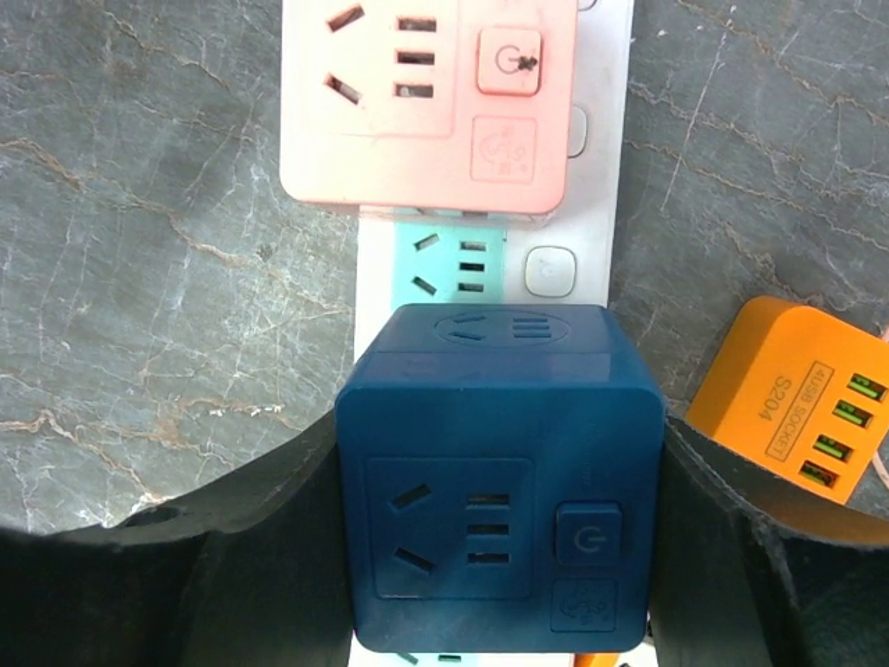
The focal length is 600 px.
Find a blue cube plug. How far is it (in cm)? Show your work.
Pixel: (502, 402)
Edge pixels: (342, 478), (656, 478)
Apparent size = 656 - 342 = 314 px
Physical size ≈ 5.7 cm
Depth = focal length * physical size / apparent size = 600 * 5.7 / 314 = 10.9 cm
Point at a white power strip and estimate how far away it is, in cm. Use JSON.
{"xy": [554, 253], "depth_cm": 18.1}
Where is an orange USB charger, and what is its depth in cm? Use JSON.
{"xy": [809, 382], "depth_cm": 18.6}
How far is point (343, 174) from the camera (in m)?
0.12
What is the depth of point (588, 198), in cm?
18.0
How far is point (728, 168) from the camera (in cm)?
20.7
